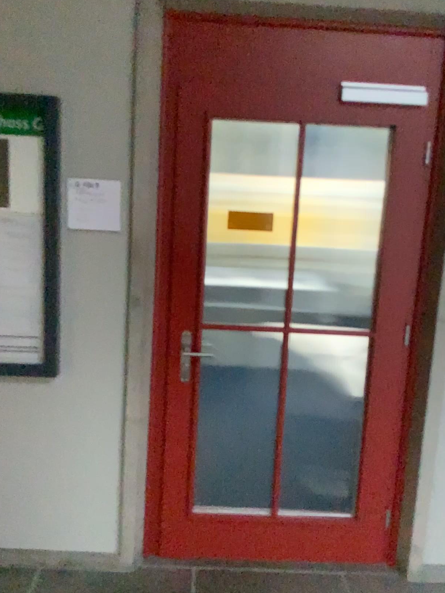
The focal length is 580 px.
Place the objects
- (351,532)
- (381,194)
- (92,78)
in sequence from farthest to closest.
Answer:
(351,532) > (381,194) > (92,78)

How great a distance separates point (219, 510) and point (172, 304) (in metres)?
0.97

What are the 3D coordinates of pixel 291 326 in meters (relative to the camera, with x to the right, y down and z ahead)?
(0.29, 0.13, 2.49)

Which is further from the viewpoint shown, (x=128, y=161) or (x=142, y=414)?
(x=142, y=414)

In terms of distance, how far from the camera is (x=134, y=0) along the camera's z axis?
2.21 meters

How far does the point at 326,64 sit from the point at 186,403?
1542 mm

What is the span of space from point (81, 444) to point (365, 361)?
4.22 ft

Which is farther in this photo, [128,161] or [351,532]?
[351,532]

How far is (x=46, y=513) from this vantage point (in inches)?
101

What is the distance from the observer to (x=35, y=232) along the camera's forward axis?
2352mm

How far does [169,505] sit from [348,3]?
2.23 meters

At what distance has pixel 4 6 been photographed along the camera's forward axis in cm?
221

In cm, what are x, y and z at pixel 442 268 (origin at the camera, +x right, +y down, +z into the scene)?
(92, -12, 244)

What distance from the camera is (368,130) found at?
2396 mm

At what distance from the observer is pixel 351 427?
2.62m

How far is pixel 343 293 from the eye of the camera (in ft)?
8.14

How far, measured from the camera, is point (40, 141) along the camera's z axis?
226 cm

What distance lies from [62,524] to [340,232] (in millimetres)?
1758

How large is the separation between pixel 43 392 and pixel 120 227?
782 mm

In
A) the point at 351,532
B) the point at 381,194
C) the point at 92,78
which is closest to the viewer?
the point at 92,78

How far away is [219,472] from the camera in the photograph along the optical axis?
103 inches

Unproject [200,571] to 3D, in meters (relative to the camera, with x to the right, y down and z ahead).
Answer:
(-0.10, 1.22, 2.59)

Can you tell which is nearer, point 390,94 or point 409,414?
point 390,94
